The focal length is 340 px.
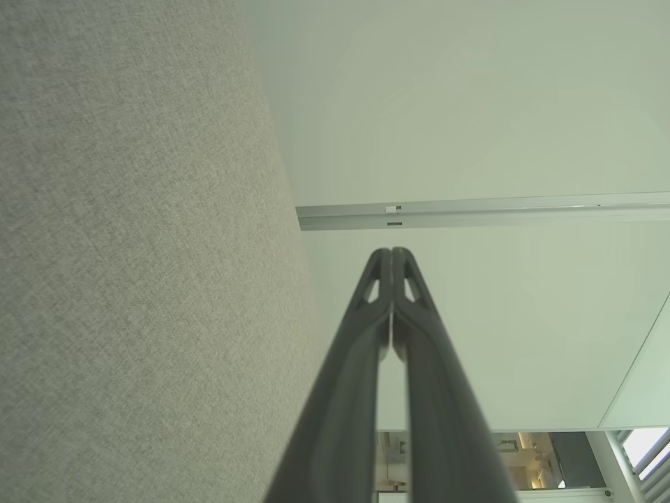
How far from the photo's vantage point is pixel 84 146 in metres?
0.17

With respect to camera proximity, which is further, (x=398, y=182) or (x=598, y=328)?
(x=598, y=328)

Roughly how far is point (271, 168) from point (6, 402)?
28.2 centimetres

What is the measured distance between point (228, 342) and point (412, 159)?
0.54m

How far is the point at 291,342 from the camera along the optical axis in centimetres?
41.0

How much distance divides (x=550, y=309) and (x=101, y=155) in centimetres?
98.2

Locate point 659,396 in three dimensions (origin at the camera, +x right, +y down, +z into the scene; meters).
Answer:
(1.044, 0.475, 0.955)

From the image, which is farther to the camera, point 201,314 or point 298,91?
point 298,91

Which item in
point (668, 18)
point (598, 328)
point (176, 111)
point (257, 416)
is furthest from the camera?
point (598, 328)

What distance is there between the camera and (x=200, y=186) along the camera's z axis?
0.25m

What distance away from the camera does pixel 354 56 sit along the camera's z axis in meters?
0.59

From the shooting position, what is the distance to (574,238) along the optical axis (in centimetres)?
71.4

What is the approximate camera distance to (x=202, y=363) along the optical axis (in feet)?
0.81

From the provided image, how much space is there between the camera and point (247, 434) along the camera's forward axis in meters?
0.31

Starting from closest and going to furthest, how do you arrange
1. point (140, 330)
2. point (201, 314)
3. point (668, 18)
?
point (140, 330)
point (201, 314)
point (668, 18)

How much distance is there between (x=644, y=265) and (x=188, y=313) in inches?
38.01

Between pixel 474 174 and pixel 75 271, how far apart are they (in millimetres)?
671

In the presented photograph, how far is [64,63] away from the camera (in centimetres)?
15.5

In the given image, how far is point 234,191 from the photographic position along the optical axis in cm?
29.2

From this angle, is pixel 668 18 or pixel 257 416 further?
pixel 668 18

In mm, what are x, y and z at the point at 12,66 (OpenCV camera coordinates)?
(-123, -71, 136)

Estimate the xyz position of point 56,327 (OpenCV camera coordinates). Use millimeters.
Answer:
(-117, 32, 156)

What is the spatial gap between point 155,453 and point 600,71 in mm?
773
